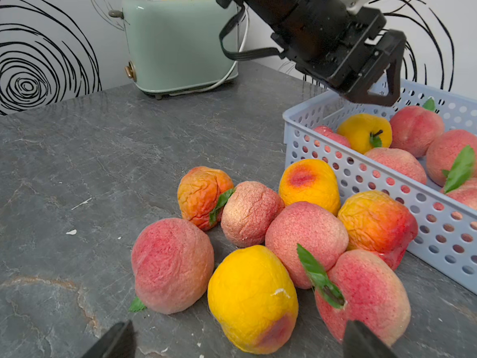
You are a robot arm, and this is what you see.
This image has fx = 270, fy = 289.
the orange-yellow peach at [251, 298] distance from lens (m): 0.187
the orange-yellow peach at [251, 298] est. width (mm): 58
